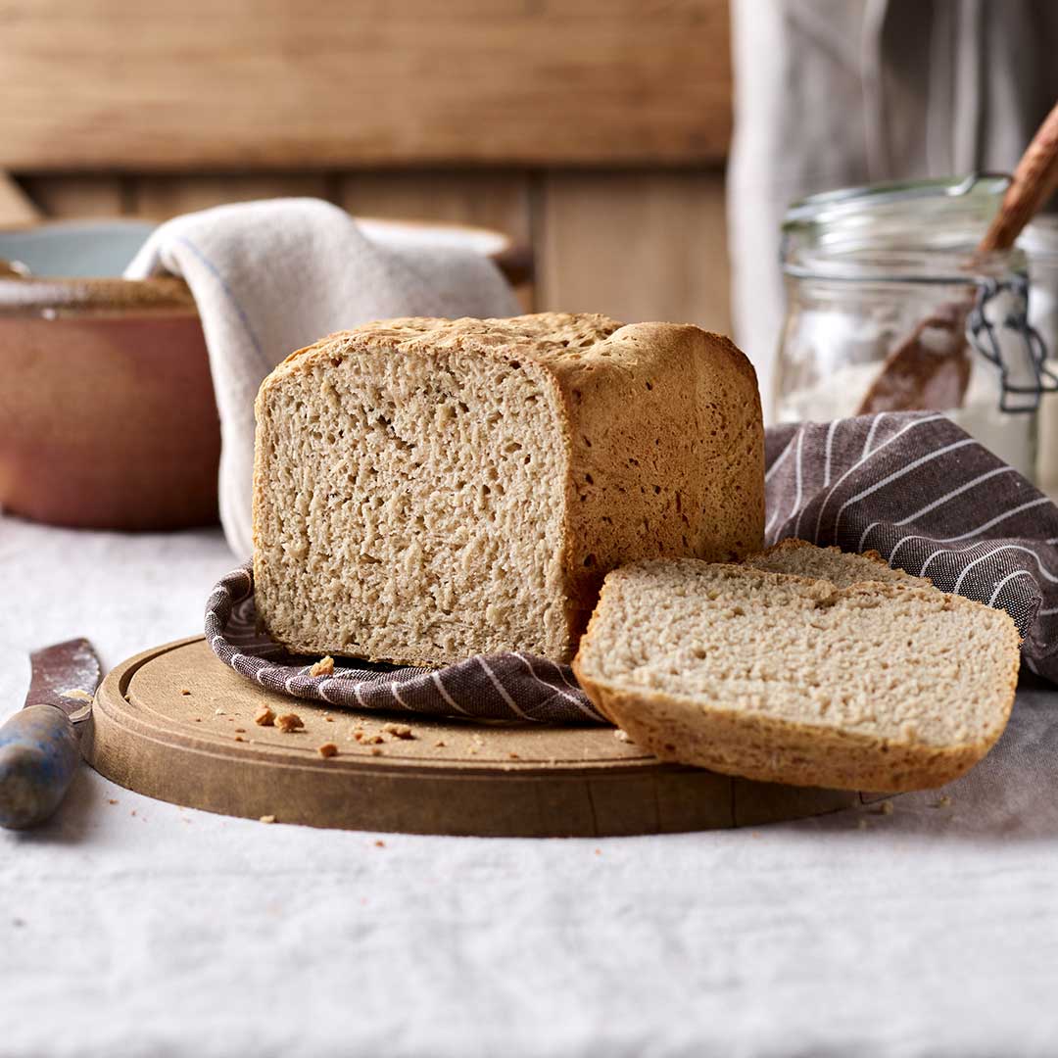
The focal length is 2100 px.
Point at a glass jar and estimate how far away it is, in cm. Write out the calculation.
Pixel: (898, 291)
Endpoints: (786, 219), (1038, 401)
Size in pixels = √((1038 - 786)² + (401 - 219)²) = 311 px
Physical size ≈ 14.5 cm
Depth = focal length · physical size / size in pixels = 2100 · 14.5 / 311 = 97.9 cm
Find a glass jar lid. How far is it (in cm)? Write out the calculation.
Pixel: (898, 232)
Endpoints: (784, 238), (1019, 251)
Size in pixels = √((1019 - 784)² + (251 - 238)²) = 235 px
Physical size ≈ 11.2 cm
Depth = focal length · physical size / size in pixels = 2100 · 11.2 / 235 = 100.1 cm
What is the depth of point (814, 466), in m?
0.867
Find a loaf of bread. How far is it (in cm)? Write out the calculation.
Pixel: (491, 478)
Endpoints: (254, 533), (757, 419)
Size in pixels = √((757 - 254)² + (533 - 419)²) = 516 px
Physical size ≈ 18.6 cm
Depth = focal length · physical size / size in pixels = 2100 · 18.6 / 516 = 75.7 cm
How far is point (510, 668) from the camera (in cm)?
71.0
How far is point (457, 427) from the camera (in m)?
0.743
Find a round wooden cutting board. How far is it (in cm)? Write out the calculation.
Pixel: (396, 775)
Endpoints: (89, 727), (856, 801)
Size in pixels = √((856 - 89)² + (801 - 727)²) = 771 px
Physical size ≈ 24.9 cm
Depth = focal length · physical size / size in pixels = 2100 · 24.9 / 771 = 67.8 cm
